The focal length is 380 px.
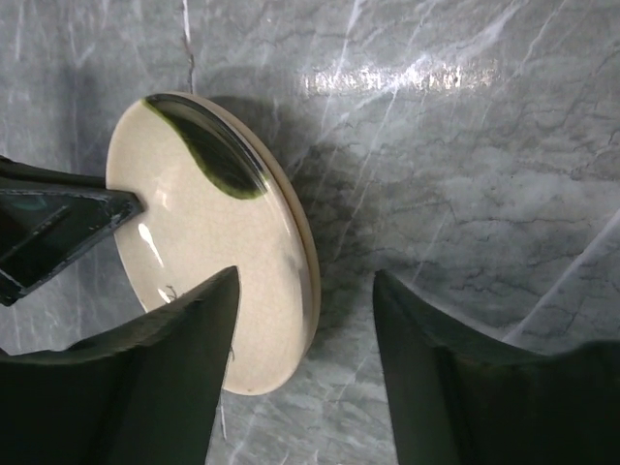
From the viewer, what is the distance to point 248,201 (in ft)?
0.578

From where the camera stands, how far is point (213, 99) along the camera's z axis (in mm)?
186

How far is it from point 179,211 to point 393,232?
123 millimetres

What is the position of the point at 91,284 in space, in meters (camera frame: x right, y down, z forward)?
(-0.190, 0.045, 0.318)

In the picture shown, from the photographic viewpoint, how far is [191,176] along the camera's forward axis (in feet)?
0.646

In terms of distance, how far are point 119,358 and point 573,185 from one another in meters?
0.128

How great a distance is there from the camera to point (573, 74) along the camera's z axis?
0.355 feet

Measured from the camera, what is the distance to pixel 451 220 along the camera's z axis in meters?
0.139

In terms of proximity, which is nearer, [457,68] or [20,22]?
[457,68]

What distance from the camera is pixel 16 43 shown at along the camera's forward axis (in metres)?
0.276

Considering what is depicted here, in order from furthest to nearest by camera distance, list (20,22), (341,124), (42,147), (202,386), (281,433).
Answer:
(42,147), (20,22), (281,433), (341,124), (202,386)

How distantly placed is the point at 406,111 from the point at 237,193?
8.3 cm

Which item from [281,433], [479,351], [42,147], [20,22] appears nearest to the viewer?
[479,351]

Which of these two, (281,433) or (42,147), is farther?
(42,147)

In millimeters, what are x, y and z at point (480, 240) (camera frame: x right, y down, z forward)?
(58, 4, 135)

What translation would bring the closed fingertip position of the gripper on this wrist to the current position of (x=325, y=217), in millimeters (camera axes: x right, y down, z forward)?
(9, -24, 19)

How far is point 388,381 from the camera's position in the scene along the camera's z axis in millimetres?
114

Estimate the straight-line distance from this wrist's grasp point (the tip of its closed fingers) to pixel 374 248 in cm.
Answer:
3.3

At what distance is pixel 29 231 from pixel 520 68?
24.7 cm

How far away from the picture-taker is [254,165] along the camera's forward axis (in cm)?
14.7

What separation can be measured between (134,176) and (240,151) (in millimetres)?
99

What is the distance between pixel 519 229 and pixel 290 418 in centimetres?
16.8

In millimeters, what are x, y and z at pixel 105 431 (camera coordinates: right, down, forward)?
(-35, 33, 62)

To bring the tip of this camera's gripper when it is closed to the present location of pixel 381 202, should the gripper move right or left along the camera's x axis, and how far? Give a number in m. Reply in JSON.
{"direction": "right", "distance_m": 0.031}

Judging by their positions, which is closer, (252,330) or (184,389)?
(184,389)

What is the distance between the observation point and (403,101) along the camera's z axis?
136 mm

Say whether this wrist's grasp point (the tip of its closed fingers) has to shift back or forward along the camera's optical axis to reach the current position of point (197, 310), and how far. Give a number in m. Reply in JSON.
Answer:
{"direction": "back", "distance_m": 0.050}
